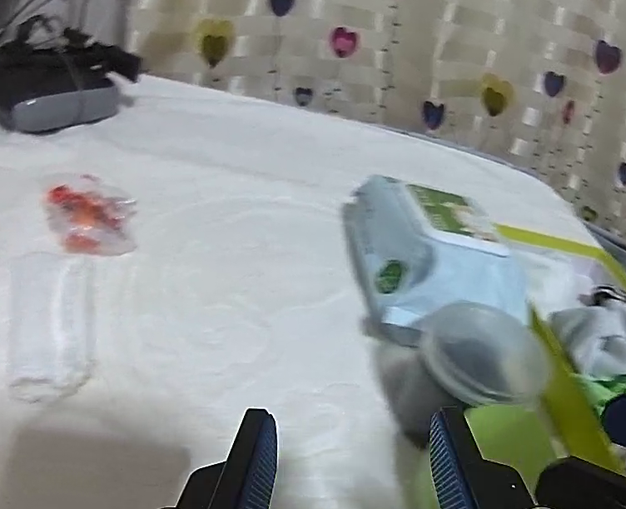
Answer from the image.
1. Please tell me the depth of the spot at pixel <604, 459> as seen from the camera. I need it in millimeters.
234 mm
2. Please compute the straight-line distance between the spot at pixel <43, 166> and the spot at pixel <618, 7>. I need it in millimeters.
940 mm
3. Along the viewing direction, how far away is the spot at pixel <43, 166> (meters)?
0.389 m
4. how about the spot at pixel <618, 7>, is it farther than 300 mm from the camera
yes
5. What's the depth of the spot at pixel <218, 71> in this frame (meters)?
0.723 m
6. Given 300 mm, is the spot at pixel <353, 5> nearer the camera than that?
no
